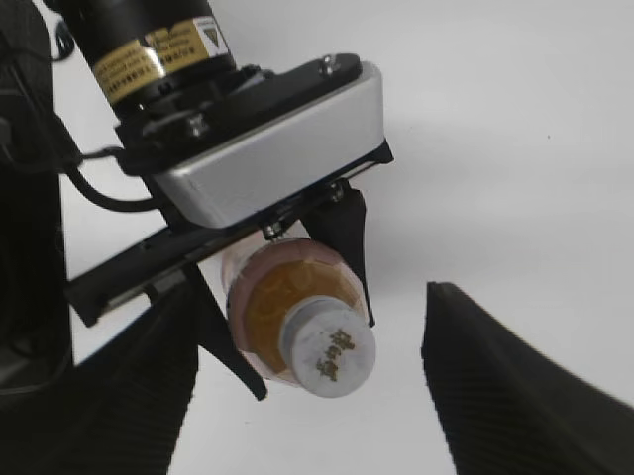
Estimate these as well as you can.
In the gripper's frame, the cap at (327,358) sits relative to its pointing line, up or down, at 1.4 inches down.
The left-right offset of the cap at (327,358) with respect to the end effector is 0.2 inches to the right.
